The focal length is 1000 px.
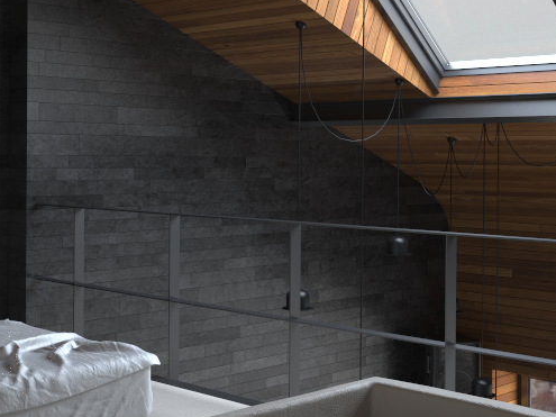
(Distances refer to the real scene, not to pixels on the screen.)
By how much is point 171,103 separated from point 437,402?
485cm

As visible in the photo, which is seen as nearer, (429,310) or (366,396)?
(366,396)

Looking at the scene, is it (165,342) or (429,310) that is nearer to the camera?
(165,342)

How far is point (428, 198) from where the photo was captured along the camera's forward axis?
9.47 meters

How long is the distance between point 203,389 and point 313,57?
2751 mm

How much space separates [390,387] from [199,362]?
483 centimetres

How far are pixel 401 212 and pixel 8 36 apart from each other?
161 inches

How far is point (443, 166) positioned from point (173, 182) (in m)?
2.62

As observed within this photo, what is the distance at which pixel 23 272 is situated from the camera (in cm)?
650

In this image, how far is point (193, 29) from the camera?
717 cm

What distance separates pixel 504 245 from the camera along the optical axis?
9.30 m

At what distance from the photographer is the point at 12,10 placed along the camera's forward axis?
256 inches

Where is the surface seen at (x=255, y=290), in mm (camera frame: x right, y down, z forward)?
(-175, 645, 7910)

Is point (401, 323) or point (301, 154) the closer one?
point (301, 154)

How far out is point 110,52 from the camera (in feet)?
22.4

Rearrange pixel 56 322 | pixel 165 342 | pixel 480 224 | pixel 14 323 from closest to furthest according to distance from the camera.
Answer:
pixel 14 323
pixel 56 322
pixel 165 342
pixel 480 224

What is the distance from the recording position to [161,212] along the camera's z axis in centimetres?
558

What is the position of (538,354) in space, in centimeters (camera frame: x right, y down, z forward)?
(239, 134, 909)

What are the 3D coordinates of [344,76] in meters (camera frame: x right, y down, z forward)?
(0.49, -0.96, 7.24)

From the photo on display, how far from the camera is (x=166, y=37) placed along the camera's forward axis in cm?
718

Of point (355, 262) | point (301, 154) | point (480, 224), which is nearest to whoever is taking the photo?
point (301, 154)

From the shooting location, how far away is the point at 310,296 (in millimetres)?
8362

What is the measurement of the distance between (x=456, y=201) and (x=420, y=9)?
2.99 m
